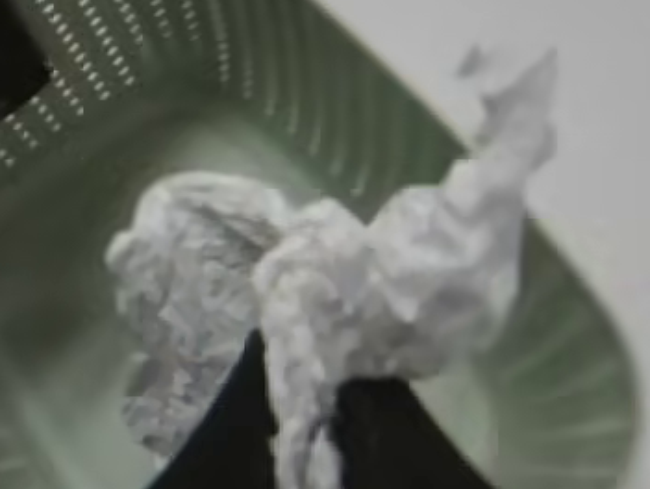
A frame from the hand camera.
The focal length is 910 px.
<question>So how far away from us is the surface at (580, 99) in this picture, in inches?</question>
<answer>Looking through the camera, the surface at (580, 99) is about 14.1 inches away.</answer>
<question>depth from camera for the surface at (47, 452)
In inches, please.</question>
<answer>From the lens, the surface at (47, 452) is about 12.3 inches away.</answer>
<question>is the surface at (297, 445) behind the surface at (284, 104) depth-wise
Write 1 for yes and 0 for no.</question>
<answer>0</answer>
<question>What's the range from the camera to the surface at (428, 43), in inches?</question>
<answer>From the viewpoint of this photo, the surface at (428, 43) is 14.7 inches away.</answer>
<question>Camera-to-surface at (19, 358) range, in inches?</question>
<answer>From the lens, the surface at (19, 358) is about 13.0 inches away.</answer>
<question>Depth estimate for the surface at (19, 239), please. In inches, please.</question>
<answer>The range from the camera to the surface at (19, 239) is 13.7 inches.</answer>
